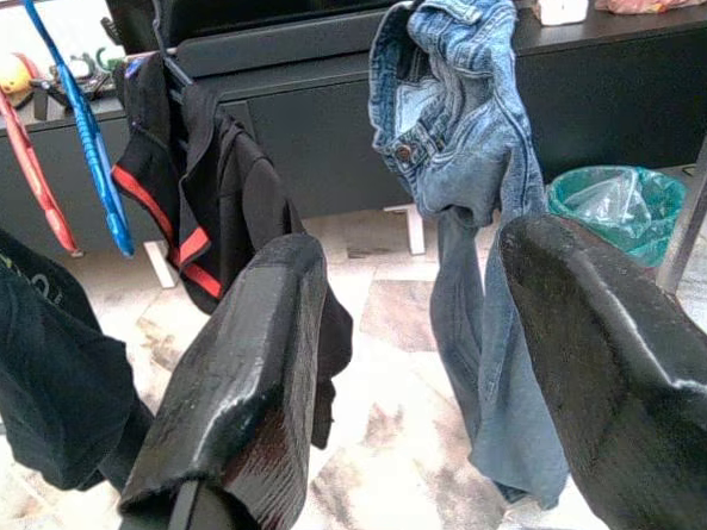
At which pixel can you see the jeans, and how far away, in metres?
[459,123], 0.392 metres

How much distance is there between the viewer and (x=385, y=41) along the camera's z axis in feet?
1.596

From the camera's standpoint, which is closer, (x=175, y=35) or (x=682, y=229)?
(x=682, y=229)

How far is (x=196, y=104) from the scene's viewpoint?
383 millimetres

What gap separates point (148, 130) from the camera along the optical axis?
1.329ft

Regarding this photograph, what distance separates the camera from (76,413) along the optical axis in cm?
46.8

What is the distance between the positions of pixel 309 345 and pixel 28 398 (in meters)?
0.473

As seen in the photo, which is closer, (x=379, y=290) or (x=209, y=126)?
(x=209, y=126)

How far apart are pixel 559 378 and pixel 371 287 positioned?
1090mm

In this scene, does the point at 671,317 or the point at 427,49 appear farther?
the point at 427,49

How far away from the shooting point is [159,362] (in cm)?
108.1

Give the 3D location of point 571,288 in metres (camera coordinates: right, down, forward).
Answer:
(0.032, 0.003, 0.070)

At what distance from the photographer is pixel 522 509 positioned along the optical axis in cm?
74.5

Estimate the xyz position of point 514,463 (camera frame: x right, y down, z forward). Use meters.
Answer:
(0.203, 0.252, 0.608)

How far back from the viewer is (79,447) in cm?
47.5

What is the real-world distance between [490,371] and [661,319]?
462mm

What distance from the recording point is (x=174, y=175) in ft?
1.364

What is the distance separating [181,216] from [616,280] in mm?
380
